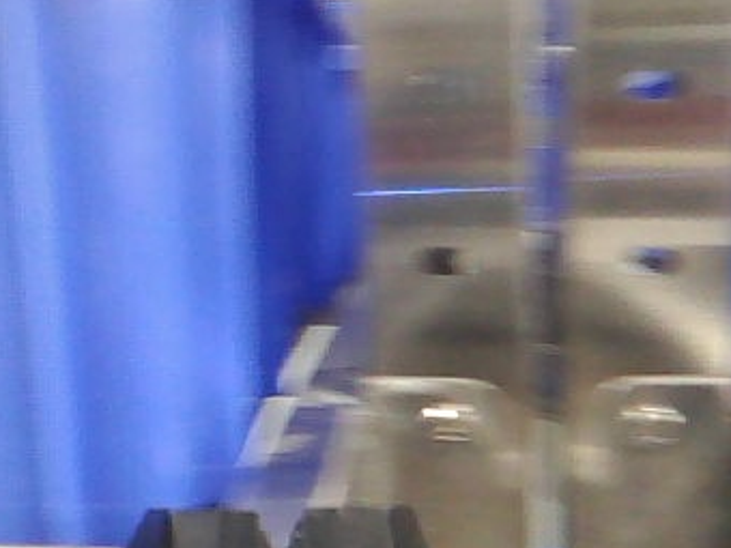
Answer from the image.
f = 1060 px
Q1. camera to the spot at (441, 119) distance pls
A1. 0.290 m

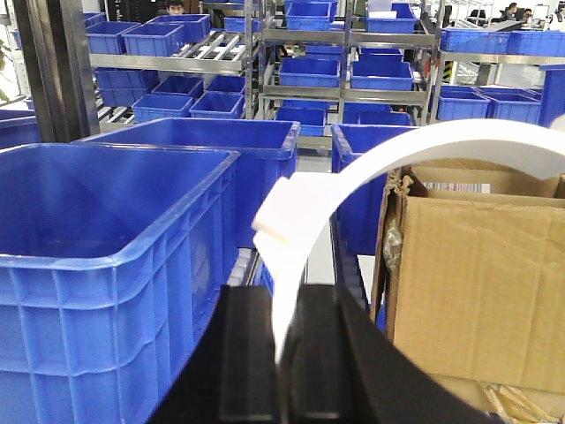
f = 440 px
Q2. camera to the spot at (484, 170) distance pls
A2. 0.573 m

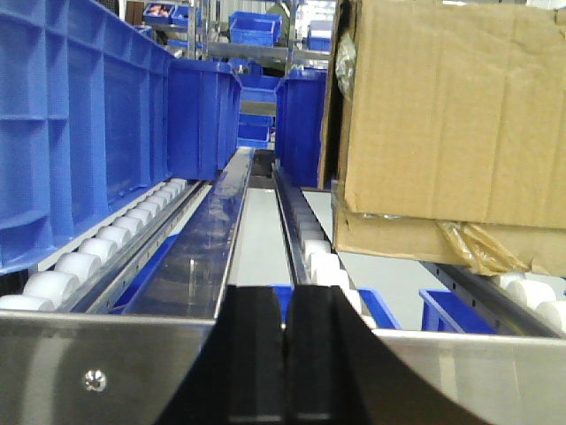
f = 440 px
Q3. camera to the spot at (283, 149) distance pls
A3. 0.710 m

